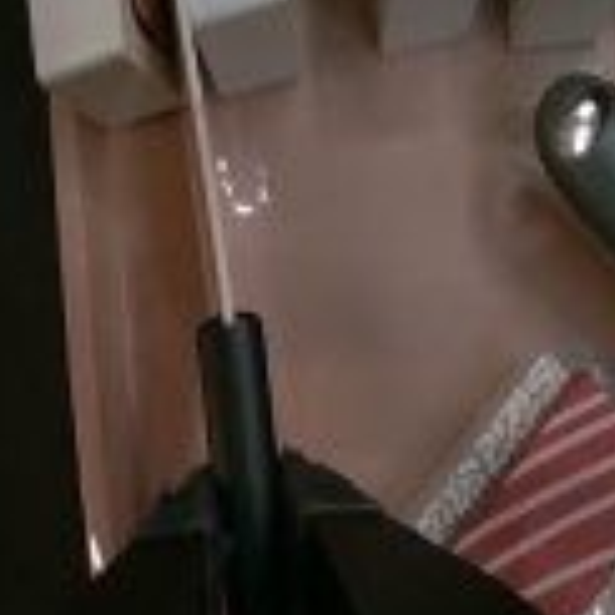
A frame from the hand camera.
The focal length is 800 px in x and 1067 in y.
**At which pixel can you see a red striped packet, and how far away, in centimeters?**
(531, 481), 16 cm

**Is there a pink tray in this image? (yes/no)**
Yes.

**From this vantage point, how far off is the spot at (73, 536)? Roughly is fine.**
That's 20 cm.

